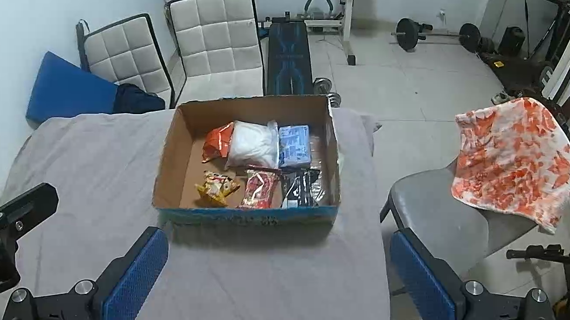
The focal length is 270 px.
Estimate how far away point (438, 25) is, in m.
2.16
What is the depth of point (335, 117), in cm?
68.6
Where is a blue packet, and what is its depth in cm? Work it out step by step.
Pixel: (295, 153)
Endpoints: (279, 146), (310, 145)
Apparent size = sqrt((310 - 279)^2 + (146 - 145)^2) = 31 px
Real size: about 6.7 cm
Distance from the camera = focal length * real size / apparent size = 270 * 6.7 / 31 = 58.4 cm
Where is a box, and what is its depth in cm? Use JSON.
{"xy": [176, 198], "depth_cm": 55.4}
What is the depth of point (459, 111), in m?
1.66
